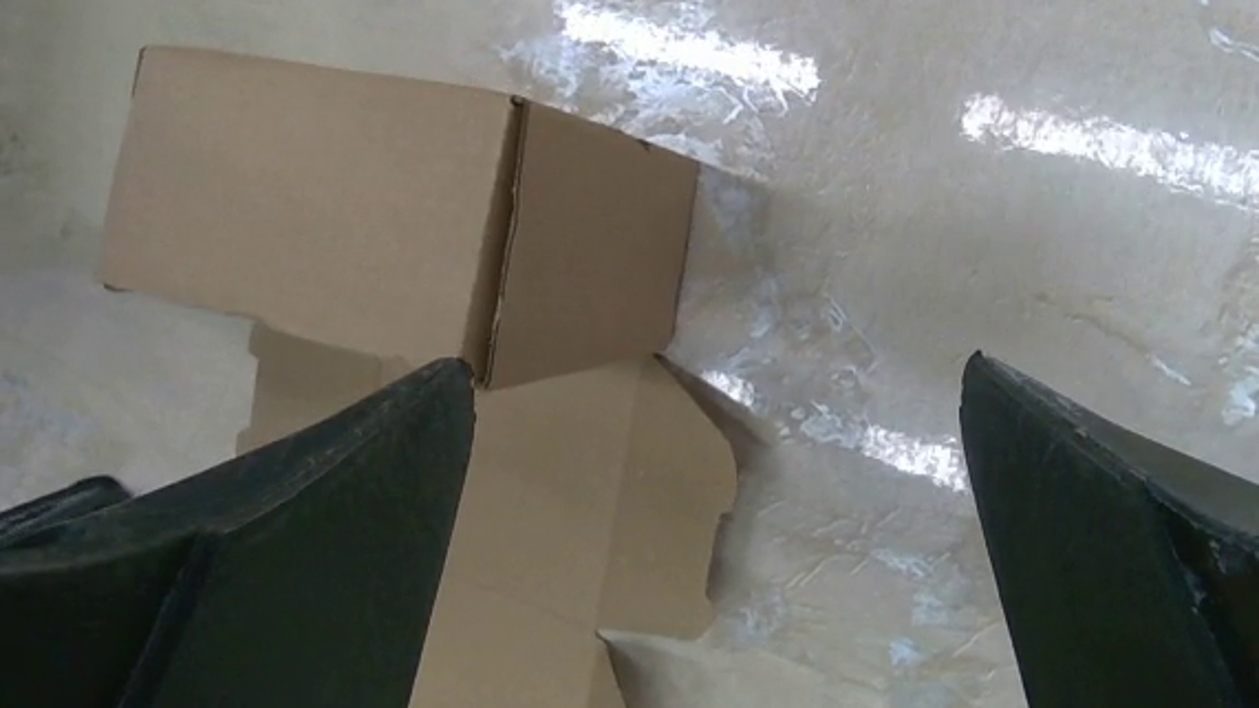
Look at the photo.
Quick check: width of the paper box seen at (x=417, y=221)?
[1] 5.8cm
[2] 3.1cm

[1] 5.8cm

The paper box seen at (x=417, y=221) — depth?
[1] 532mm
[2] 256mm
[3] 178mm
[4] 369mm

[3] 178mm

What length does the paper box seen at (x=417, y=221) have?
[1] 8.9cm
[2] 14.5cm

[2] 14.5cm

